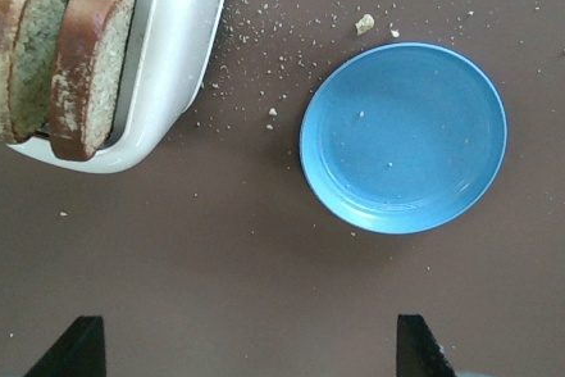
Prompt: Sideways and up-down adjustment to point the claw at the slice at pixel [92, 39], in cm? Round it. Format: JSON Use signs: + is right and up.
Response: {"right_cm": -8, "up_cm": 10}

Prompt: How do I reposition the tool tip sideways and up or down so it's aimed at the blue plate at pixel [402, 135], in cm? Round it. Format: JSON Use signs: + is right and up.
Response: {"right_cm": 13, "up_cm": 4}

